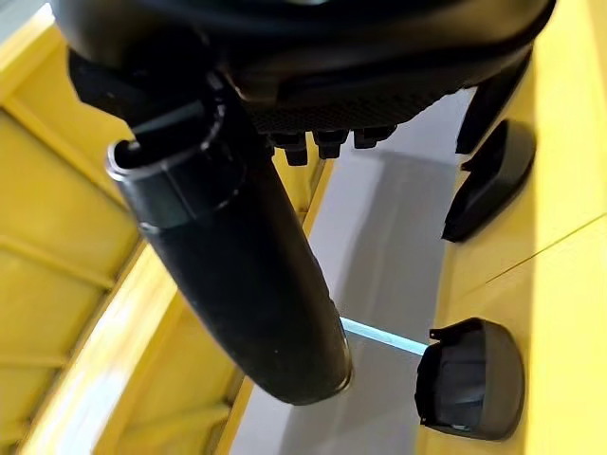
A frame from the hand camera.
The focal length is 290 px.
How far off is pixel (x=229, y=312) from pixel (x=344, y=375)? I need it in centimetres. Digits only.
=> 5.5
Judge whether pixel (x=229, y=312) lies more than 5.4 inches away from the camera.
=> Nope
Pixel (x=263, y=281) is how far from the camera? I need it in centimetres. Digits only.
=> 6.5
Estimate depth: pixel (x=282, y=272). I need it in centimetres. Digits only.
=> 6.8
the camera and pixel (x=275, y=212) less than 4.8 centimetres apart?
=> Nope
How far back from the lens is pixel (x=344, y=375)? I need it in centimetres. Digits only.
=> 9.9
